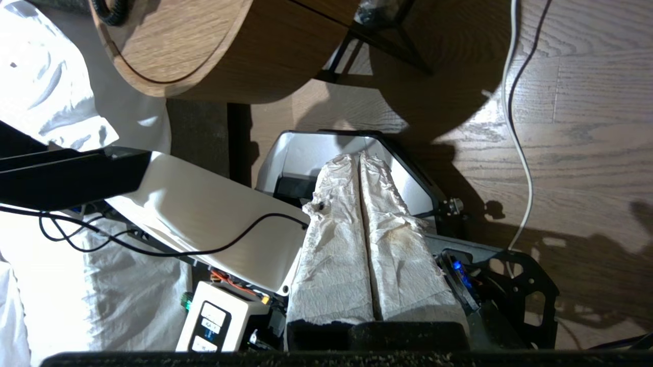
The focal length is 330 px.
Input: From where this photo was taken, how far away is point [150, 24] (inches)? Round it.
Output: ~16 in.
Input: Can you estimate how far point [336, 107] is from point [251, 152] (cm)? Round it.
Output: ~40 cm.
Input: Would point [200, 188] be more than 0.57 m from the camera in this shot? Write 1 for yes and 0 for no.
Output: 0
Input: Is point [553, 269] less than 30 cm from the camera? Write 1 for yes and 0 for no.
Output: 0
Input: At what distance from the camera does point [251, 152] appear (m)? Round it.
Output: ~1.19 m.
